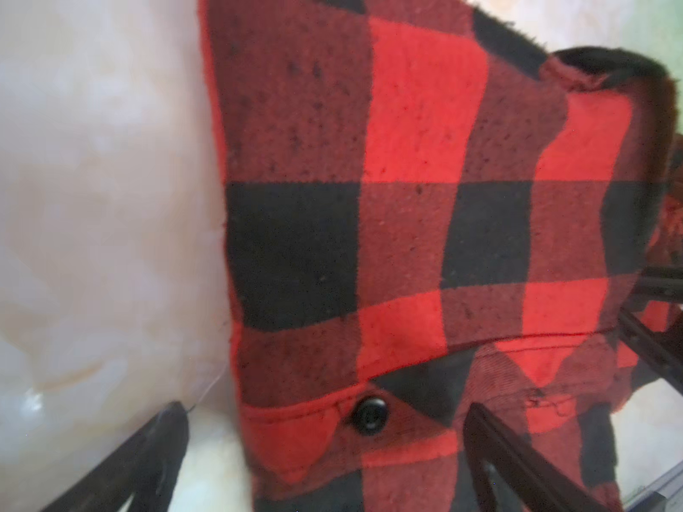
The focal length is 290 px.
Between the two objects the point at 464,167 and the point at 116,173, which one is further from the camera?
the point at 464,167

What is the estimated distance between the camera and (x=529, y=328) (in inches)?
4.93

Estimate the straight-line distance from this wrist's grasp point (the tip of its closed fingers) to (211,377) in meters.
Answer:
0.039

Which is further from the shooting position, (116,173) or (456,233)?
(456,233)

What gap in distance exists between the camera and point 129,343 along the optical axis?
8.2 centimetres

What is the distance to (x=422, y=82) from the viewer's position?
0.273 ft

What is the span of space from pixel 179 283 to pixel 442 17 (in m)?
0.108

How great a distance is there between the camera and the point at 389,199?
0.086 m

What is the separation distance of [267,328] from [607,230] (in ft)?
0.498

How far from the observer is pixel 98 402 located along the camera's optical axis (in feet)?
0.260

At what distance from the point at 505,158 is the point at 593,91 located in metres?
0.054

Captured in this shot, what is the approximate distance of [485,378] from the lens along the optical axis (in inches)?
4.48

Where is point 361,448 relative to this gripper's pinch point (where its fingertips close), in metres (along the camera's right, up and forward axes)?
(0.013, -0.009, 0.002)

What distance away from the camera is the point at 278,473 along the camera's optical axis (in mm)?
84

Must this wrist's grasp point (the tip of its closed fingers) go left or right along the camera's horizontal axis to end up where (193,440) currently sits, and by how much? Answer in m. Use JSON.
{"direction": "left", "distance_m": 0.044}

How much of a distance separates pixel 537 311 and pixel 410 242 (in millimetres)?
73

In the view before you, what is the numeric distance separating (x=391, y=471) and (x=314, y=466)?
0.102 feet

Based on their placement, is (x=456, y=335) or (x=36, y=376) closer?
(x=36, y=376)

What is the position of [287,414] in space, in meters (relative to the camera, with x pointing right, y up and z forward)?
(-0.016, -0.042, 0.082)

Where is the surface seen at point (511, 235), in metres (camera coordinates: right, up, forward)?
(0.064, 0.007, 0.113)

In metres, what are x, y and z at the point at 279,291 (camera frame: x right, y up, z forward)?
(-0.018, -0.009, 0.079)

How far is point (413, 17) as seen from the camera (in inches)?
3.16

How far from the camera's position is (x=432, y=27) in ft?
0.273

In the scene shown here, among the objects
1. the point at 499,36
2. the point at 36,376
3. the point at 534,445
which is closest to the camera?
the point at 36,376

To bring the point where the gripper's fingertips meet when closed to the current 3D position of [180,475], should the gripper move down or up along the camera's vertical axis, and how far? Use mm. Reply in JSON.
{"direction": "down", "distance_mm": 19}

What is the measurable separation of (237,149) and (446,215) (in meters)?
0.068

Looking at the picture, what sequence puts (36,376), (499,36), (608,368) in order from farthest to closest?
(608,368) → (499,36) → (36,376)
